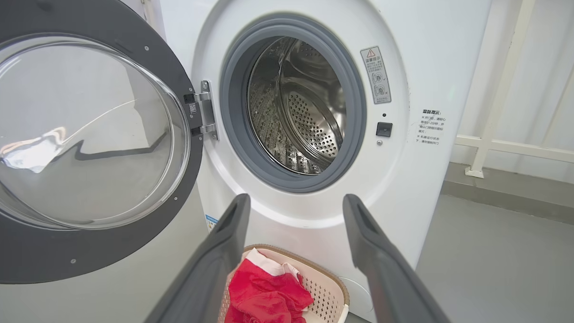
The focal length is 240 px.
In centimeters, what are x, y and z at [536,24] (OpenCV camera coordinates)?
(98.9, -54.5, 90.4)

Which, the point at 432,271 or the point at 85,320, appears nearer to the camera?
the point at 85,320

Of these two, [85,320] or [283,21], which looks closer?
[283,21]

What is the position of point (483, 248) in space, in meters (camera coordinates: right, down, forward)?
(0.664, 0.291, 0.745)

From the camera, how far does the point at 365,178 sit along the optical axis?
1.374 feet

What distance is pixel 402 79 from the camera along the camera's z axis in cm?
33.7

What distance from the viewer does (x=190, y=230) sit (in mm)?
887

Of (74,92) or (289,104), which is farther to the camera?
(289,104)

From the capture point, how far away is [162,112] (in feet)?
1.656

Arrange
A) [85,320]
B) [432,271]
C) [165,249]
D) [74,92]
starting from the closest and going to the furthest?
[74,92]
[85,320]
[432,271]
[165,249]

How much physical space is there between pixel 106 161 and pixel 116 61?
0.182m

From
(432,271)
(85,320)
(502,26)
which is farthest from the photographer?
(502,26)

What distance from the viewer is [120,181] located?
0.459 m

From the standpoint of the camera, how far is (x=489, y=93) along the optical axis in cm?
102.7

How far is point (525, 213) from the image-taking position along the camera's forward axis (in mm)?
904

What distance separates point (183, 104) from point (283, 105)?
435mm

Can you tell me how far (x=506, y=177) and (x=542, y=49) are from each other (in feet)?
1.773

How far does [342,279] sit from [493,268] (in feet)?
1.762

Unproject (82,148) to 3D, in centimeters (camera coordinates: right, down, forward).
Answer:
(-36.2, -2.3, 40.9)

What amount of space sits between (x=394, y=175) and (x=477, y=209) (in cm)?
87.0

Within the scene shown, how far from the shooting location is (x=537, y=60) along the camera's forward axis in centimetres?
93.3

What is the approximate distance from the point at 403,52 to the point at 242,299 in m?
0.538

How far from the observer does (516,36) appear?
0.862 meters
